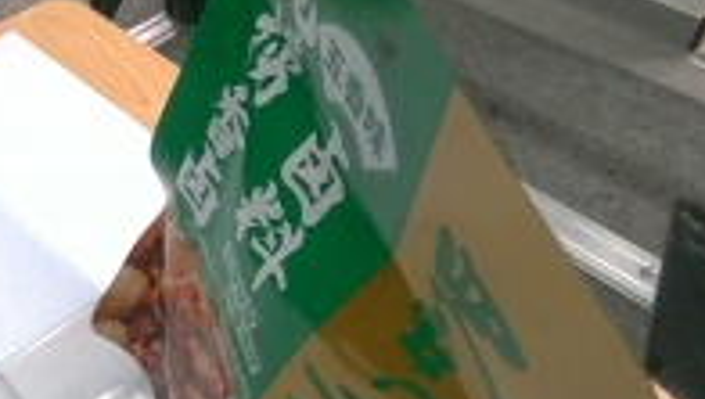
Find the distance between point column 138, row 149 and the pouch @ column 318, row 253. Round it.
About 27 cm, straight-line.
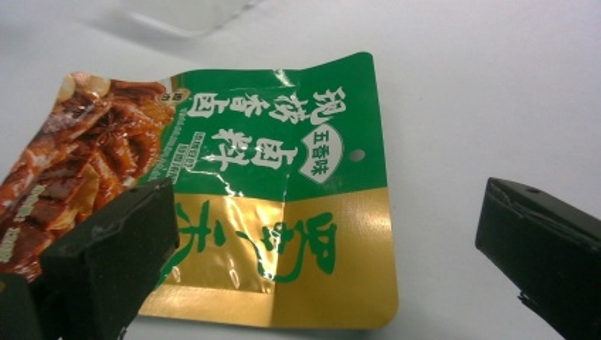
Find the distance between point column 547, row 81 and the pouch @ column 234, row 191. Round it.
About 23 cm, straight-line.
